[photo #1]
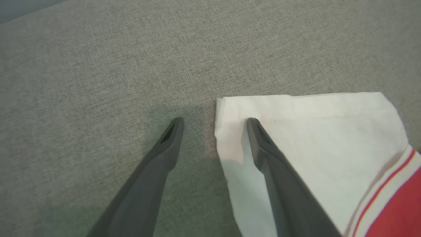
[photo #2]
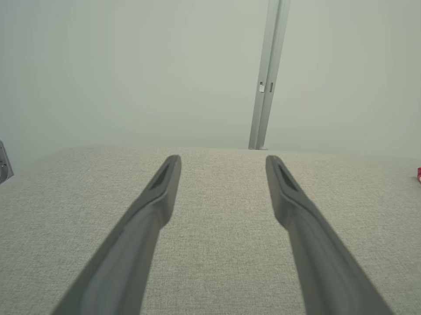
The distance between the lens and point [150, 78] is 75cm.
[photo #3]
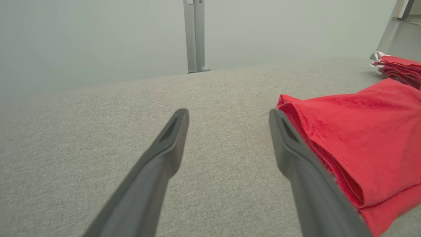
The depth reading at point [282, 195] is 20cm.
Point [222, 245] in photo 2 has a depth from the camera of 27cm.
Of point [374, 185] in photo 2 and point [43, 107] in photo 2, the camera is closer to point [374, 185] in photo 2.
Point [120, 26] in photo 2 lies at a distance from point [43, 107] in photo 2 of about 41cm.
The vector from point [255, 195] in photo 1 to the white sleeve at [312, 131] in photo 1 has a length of 6cm.
